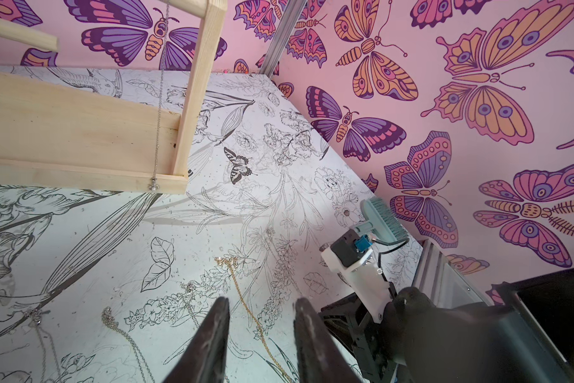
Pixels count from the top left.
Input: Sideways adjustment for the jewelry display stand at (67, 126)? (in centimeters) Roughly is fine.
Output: That's 30 centimeters left.
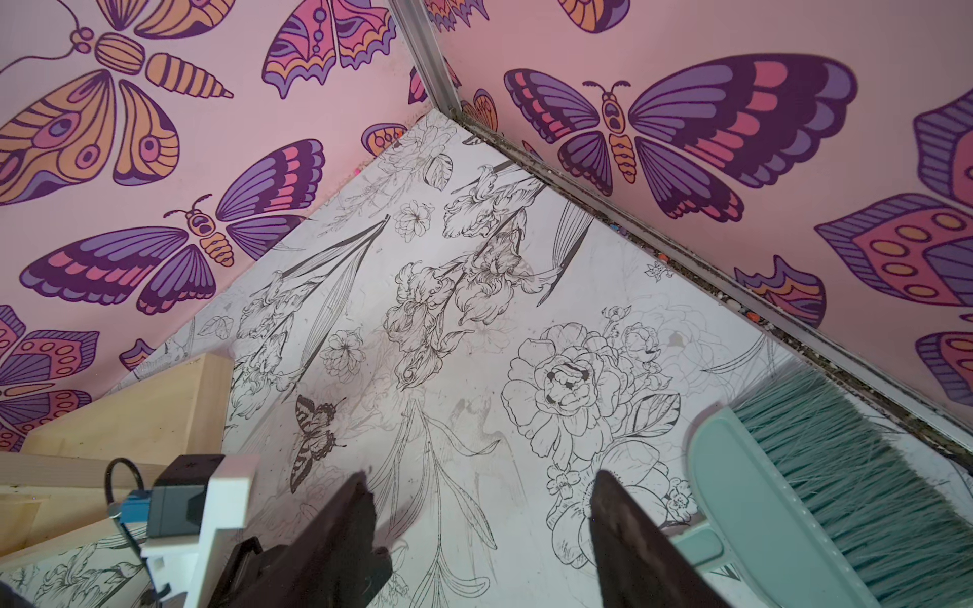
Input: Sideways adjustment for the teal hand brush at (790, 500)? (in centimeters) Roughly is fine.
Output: That's 19 centimeters right.
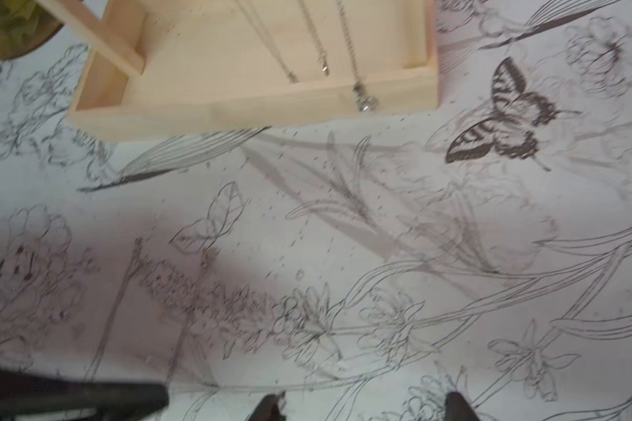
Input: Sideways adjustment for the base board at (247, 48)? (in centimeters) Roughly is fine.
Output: That's 11 centimeters left.
